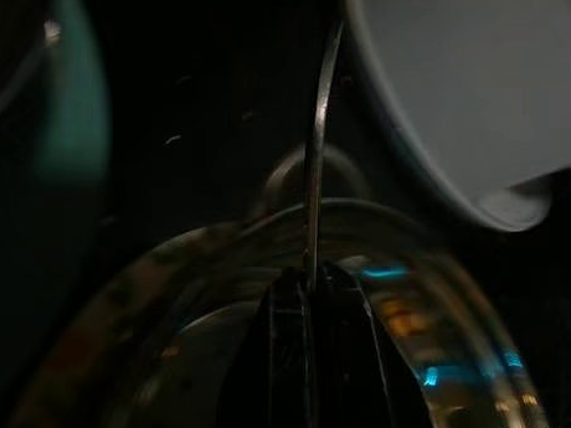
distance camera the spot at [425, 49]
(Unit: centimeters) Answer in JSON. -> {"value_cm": 25.8}
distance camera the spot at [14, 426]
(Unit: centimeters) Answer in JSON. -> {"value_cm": 11.2}
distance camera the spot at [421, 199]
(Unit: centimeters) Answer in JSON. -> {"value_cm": 28.0}
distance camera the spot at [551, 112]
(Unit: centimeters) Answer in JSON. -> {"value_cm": 23.7}
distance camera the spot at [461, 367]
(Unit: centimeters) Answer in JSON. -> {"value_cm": 20.9}
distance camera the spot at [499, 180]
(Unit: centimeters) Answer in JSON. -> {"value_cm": 27.0}
